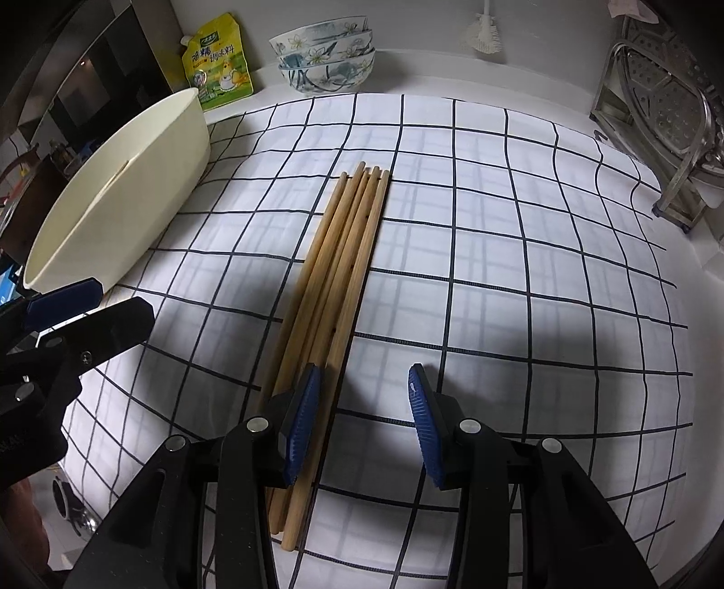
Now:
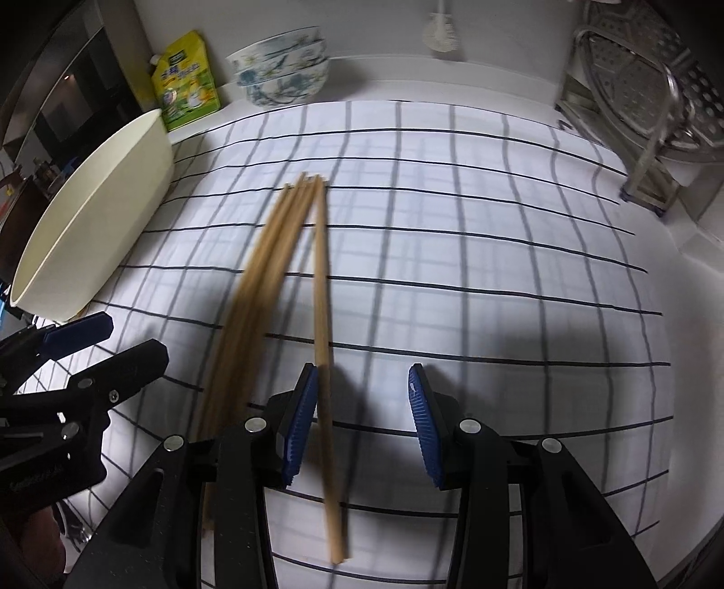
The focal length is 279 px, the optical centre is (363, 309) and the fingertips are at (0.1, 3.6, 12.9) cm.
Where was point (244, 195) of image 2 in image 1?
[295, 180]
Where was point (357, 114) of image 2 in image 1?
[410, 109]
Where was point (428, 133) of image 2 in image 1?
[482, 135]
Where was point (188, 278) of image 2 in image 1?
[234, 264]
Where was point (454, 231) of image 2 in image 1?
[512, 235]
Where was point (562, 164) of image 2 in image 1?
[605, 176]
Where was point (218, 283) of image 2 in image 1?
[273, 271]
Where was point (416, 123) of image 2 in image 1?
[470, 123]
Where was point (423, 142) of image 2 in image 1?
[478, 143]
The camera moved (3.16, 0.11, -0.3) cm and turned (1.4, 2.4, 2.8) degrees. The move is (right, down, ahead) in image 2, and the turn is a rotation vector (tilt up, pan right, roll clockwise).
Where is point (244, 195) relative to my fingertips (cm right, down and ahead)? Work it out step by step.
In image 1: (295, 180)
Lens distortion: too large to triangulate
Depth ≈ 20.1 cm
Right of the camera ≈ -9.8 cm
Down from the camera ≈ -9.4 cm
Offset = (right, down, depth) - fingertips = (-9.8, -9.4, 20.1) - (0.1, 3.6, 12.9) = (-9.9, -13.0, 7.2) cm
If I closed now, would that point be between the fingertips? no
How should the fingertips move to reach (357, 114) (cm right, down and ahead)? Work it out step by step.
In image 1: (410, 109)
Lens distortion: too large to triangulate
Depth ≈ 21.1 cm
Right of the camera ≈ -0.6 cm
Down from the camera ≈ -17.9 cm
Offset = (right, down, depth) - fingertips = (-0.6, -17.9, 21.1) - (0.1, 3.6, 12.9) = (-0.7, -21.5, 8.2) cm
If I closed now, would that point be between the fingertips? no
